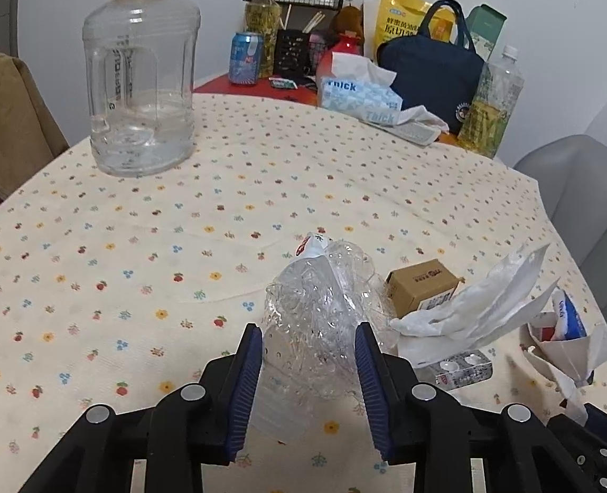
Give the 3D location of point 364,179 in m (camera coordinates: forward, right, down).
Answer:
(0.359, 0.069, -0.076)

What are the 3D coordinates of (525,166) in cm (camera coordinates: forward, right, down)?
(55.7, 47.0, -17.2)

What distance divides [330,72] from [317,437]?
0.539 metres

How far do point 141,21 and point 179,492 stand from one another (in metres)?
0.310

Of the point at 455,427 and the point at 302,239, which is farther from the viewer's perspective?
the point at 302,239

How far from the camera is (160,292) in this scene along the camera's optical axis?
19.7 centimetres

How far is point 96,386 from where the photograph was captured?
138 millimetres

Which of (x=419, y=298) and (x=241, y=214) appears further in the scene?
(x=241, y=214)

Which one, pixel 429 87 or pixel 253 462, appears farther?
pixel 429 87

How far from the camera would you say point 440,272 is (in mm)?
209

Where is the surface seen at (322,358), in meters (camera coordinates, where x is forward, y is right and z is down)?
(0.124, 0.008, 0.045)

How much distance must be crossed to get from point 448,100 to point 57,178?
66.9 centimetres

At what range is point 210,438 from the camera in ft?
0.209

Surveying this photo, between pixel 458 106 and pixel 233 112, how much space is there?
444 millimetres

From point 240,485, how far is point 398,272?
15.5cm

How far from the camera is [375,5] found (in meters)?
0.695

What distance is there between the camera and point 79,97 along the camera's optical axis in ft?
3.182

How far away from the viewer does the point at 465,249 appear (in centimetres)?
29.1

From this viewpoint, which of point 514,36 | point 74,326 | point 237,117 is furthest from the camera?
point 514,36

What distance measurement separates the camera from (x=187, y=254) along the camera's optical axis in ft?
0.742

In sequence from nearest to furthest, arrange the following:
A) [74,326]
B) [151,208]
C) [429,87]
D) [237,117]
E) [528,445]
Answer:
[528,445]
[74,326]
[151,208]
[237,117]
[429,87]

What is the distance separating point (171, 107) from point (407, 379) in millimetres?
309

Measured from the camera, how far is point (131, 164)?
286 millimetres
